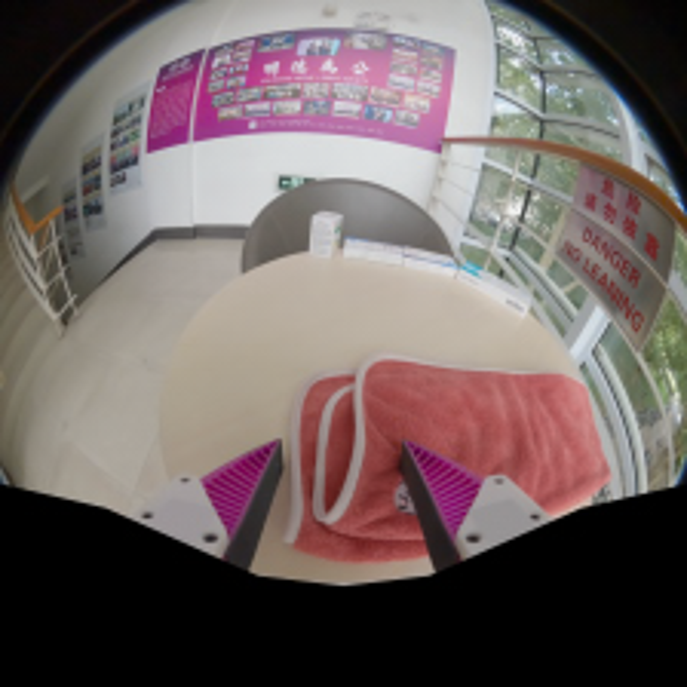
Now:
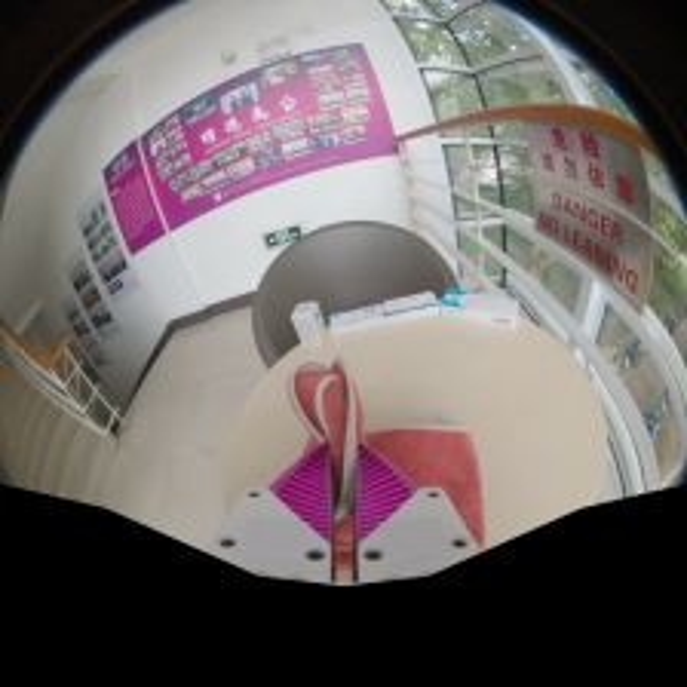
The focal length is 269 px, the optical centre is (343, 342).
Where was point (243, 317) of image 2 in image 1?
[226, 247]
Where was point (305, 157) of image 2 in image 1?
[351, 121]
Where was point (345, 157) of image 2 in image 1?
[388, 135]
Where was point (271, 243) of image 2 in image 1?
[283, 185]
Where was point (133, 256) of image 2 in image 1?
[147, 154]
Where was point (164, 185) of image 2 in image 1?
[207, 97]
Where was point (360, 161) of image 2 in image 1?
[401, 144]
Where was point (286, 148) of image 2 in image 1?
[338, 105]
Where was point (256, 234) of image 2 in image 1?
[272, 172]
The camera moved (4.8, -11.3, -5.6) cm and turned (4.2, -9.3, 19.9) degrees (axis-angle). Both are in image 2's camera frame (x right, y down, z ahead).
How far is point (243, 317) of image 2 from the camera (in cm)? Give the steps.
In image 1: (226, 247)
Lens distortion: too large to triangulate
Estimated depth ≈ 245.3 cm
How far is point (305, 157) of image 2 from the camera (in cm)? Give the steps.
In image 1: (351, 121)
Lens distortion: too large to triangulate
Estimated depth ≈ 172.4 cm
